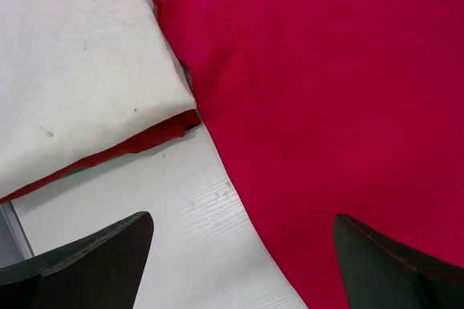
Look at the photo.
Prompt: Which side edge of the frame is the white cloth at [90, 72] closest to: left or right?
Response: Left

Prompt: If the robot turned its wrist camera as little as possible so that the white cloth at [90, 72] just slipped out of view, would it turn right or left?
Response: Right

